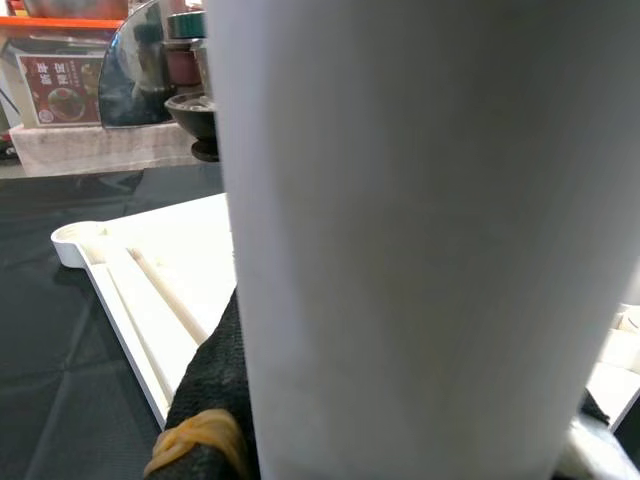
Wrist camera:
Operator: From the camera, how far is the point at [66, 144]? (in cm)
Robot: The estimated depth of the point at [66, 144] from the camera is 112.4 cm.
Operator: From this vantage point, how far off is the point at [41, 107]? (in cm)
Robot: The camera sees the point at [41, 107] at a depth of 110.6 cm.
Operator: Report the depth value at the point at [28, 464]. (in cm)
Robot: In this image, the depth of the point at [28, 464] is roughly 24.9 cm.
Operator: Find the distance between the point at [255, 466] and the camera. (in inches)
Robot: The z-distance from the camera to the point at [255, 466] is 2.7 in.
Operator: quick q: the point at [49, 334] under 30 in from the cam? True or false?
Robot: true
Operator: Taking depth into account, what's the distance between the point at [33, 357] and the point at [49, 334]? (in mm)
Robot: The vector from the point at [33, 357] to the point at [49, 334] has a length of 28 mm.
